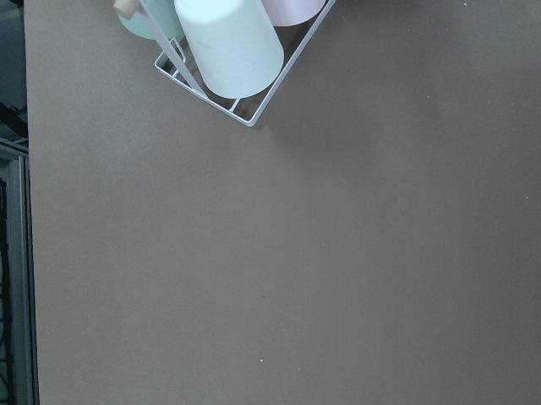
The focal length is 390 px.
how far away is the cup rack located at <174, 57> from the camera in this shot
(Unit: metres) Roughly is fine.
0.34 m
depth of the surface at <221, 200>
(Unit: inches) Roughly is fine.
16 in
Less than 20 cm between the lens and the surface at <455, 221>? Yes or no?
No
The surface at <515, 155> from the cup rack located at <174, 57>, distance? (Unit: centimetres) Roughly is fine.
34 cm
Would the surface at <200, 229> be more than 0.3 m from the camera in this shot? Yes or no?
Yes
